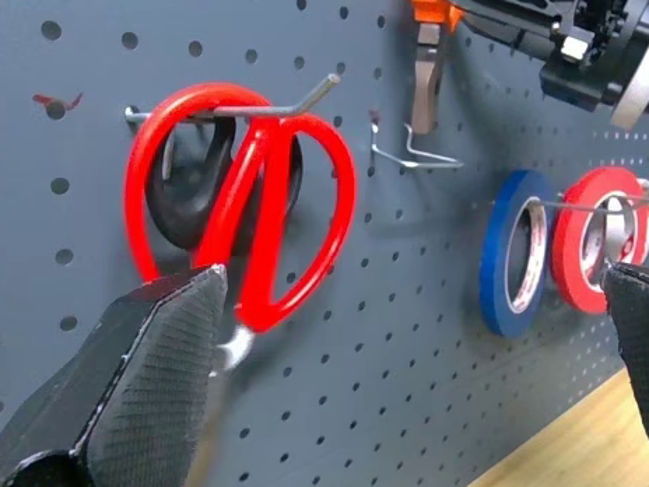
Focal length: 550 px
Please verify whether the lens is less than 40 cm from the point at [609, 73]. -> Yep
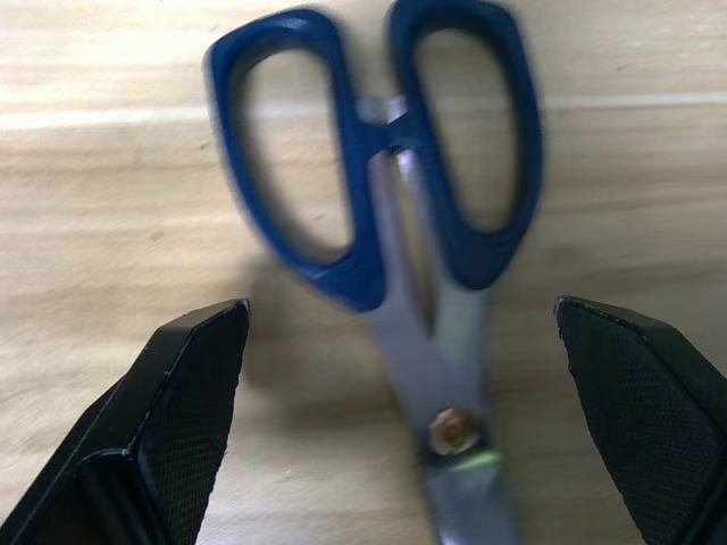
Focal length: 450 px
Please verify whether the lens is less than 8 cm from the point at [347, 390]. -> Nope
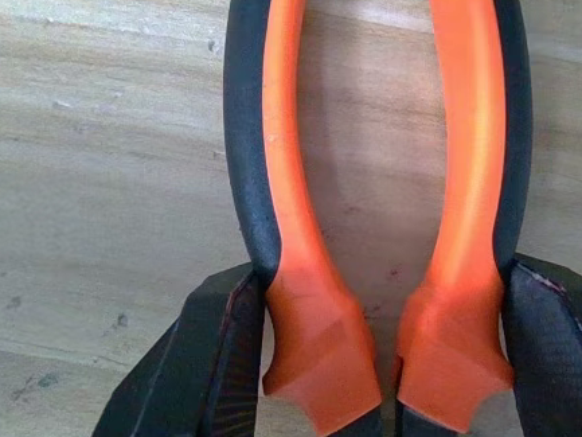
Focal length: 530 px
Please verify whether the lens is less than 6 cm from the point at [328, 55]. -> Nope
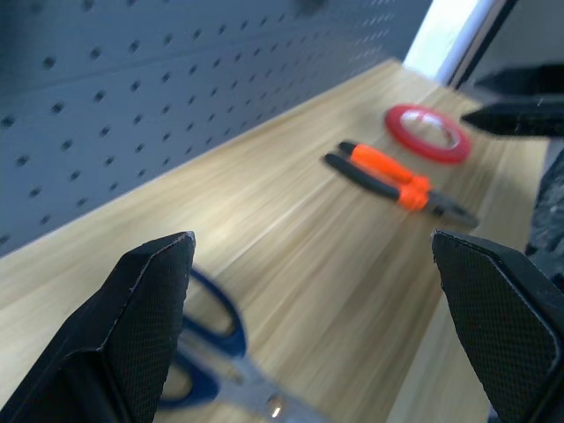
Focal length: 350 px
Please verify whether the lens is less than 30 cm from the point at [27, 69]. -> Yep
